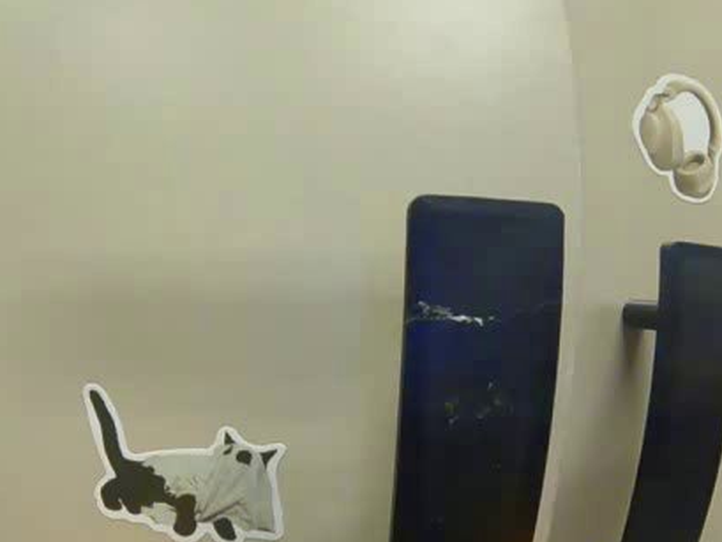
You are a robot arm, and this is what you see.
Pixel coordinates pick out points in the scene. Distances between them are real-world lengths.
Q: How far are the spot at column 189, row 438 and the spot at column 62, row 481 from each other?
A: 1.8 inches
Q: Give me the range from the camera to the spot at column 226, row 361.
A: 5.8 inches
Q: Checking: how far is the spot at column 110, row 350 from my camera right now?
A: 5.6 inches
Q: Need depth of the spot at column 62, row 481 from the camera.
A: 5.5 inches
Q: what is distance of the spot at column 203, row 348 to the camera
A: 5.7 inches
